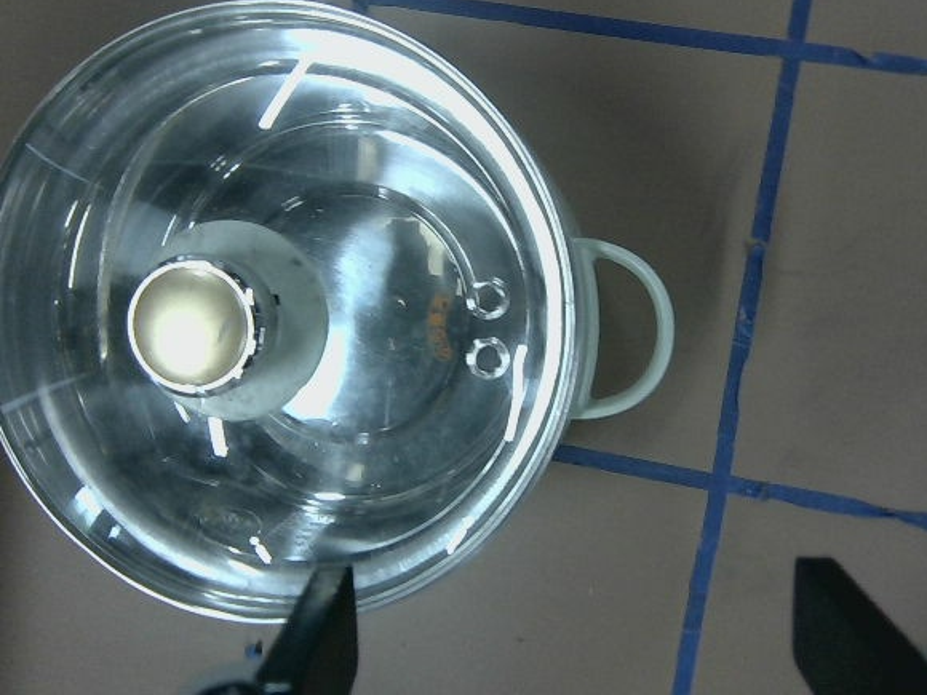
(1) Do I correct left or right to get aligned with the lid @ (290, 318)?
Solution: Left for the lid @ (290, 318).
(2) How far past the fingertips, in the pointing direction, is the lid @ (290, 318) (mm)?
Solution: Estimated 97 mm.
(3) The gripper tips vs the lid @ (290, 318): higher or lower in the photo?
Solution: In the photo, the gripper tips appear lower than the lid @ (290, 318).
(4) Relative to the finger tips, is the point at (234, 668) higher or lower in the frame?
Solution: In the frame, the point at (234, 668) appears lower than the finger tips.
